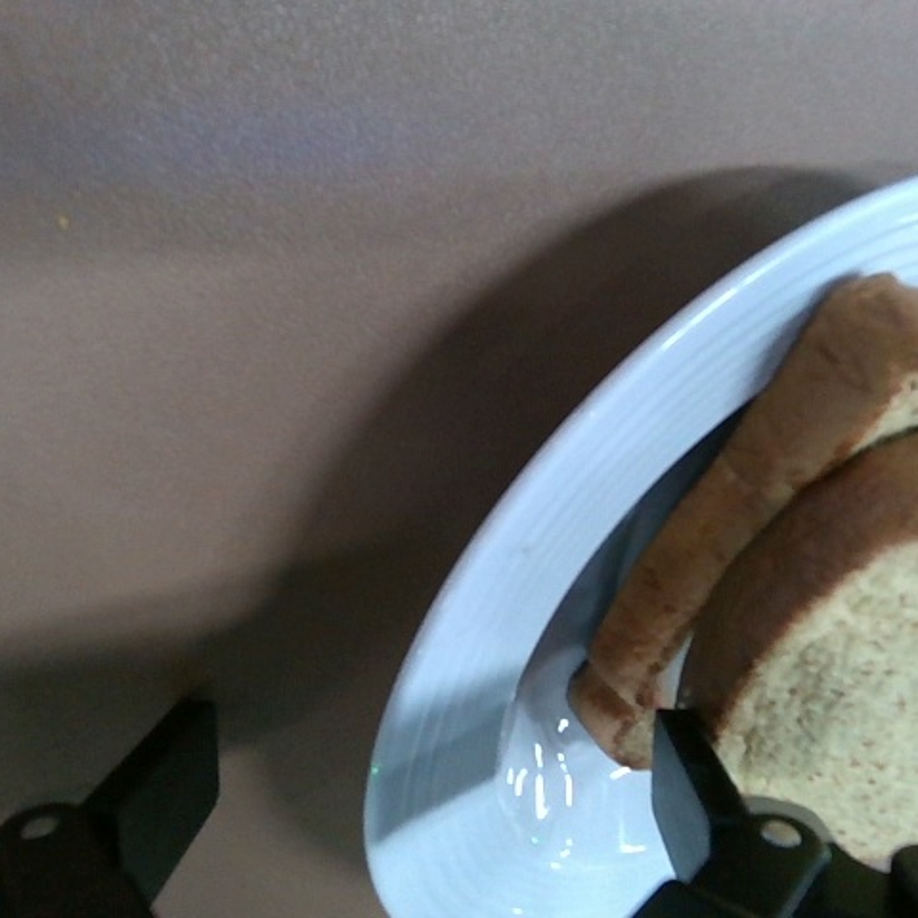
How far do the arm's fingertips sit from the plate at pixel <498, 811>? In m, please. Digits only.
0.021
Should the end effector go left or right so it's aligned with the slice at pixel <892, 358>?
right
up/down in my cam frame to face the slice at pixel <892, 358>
up
